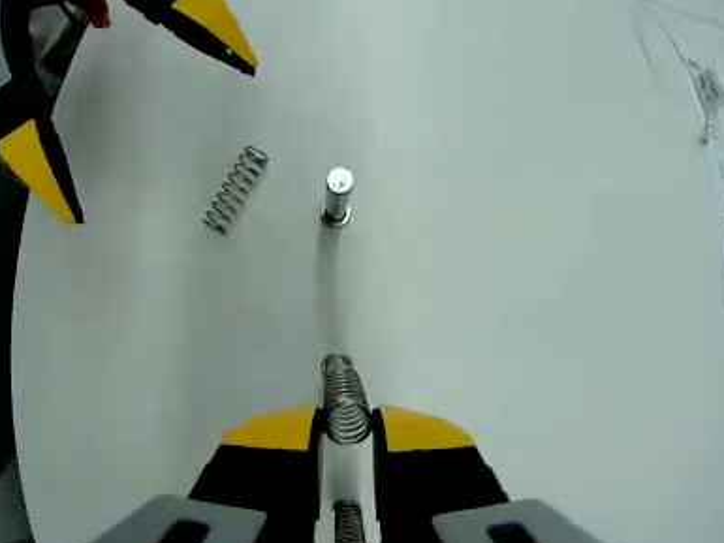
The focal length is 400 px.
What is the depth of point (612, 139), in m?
0.25
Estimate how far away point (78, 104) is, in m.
0.23
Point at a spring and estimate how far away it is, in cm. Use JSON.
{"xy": [222, 213], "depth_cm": 22.1}
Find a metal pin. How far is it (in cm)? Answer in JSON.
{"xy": [339, 181], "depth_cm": 16.9}
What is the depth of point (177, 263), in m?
0.21
